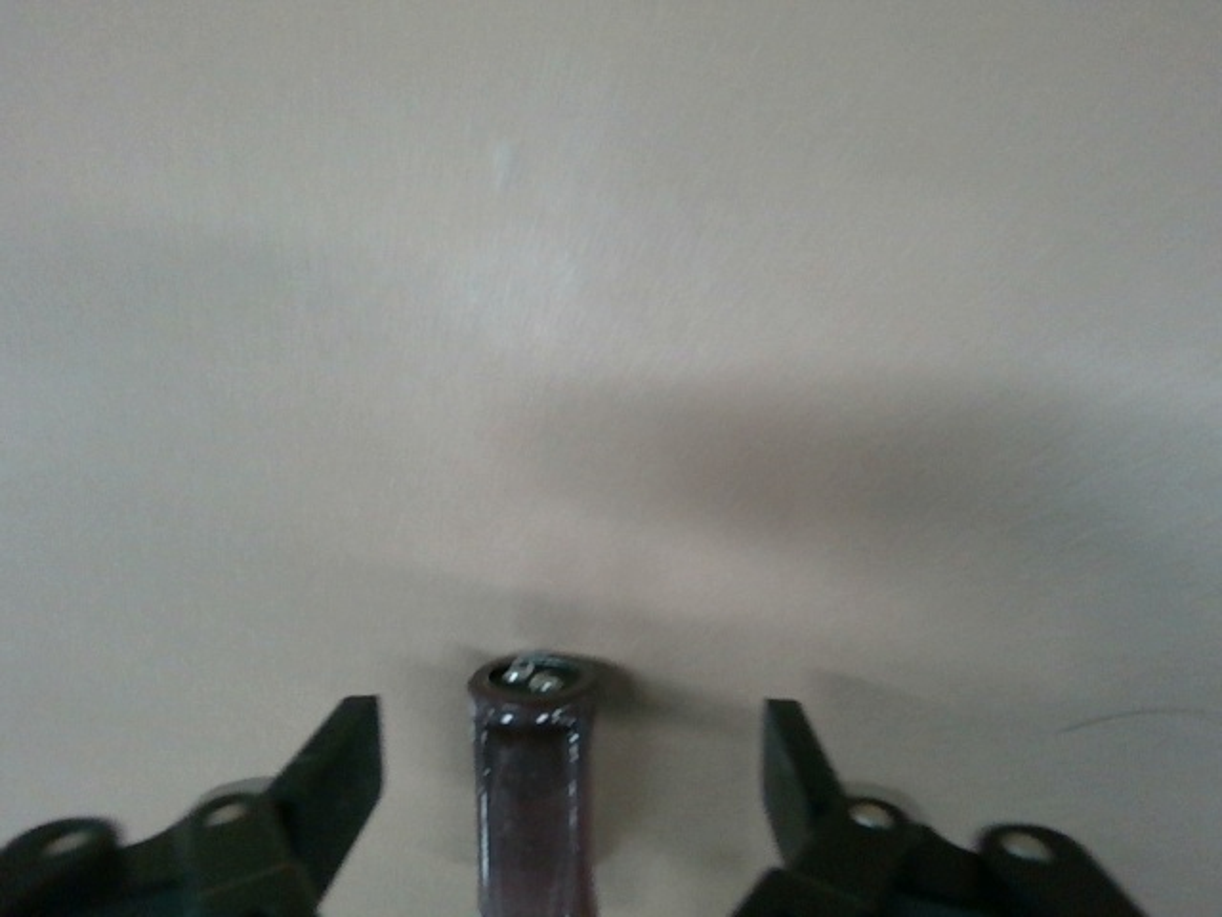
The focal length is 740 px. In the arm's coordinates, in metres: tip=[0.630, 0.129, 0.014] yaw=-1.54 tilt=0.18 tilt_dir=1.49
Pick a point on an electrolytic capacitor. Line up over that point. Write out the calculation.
Electrolytic capacitor: pixel (531, 698)
Going straight down, the gripper lands at: (570, 746)
Offset right in the picture ≈ -0.008 m
Offset up in the picture ≈ 0.012 m
Picture right, in the arm's axes = (cos(yaw), sin(yaw)) = (cos(-1.54), sin(-1.54)) = (0.031, -1.000)
Picture up, in the arm's axes = (-sin(yaw), cos(yaw)) = (1.000, 0.031)
Move = offset right × picture right + offset up × picture up = -0.008 × (0.031, -1.000) + 0.012 × (1.000, 0.031) = (0.012, 0.008) m
Goal = tip + move = (0.630, 0.129) + (0.012, 0.008) = (0.642, 0.137) m
Length of the move = √(0.012² + 0.008²) = 0.014 m
Lined up before moving (within 0.02 m)? 0.014 < 0.02, so yes
